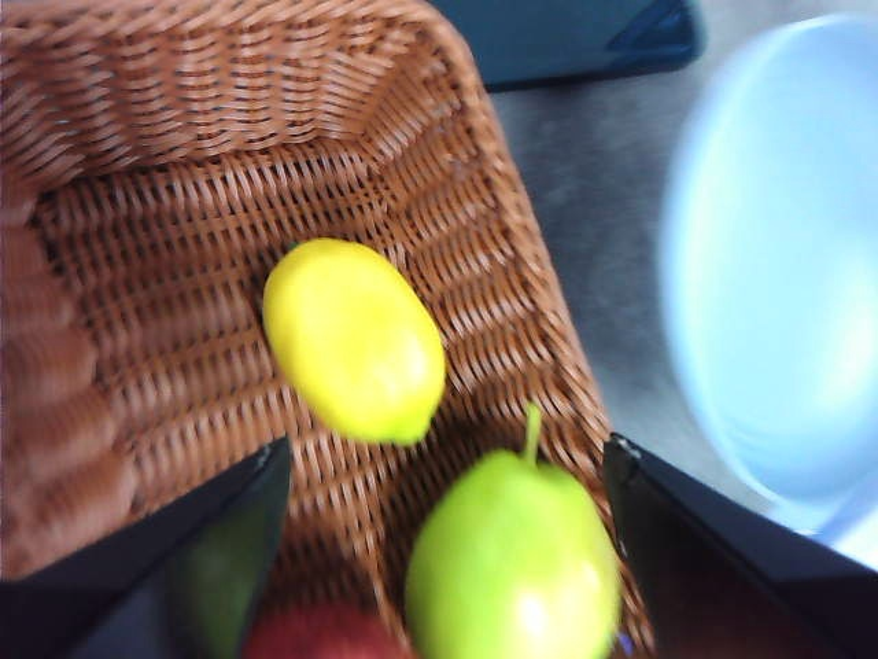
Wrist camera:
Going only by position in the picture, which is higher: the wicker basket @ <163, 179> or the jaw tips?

the wicker basket @ <163, 179>

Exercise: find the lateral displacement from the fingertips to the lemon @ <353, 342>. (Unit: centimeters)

3.2 cm to the left

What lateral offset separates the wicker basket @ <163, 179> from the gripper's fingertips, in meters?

0.108 m to the left

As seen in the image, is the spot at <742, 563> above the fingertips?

no

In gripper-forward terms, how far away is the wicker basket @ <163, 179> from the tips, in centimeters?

12.7 cm

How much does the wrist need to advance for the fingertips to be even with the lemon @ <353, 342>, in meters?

0.076 m

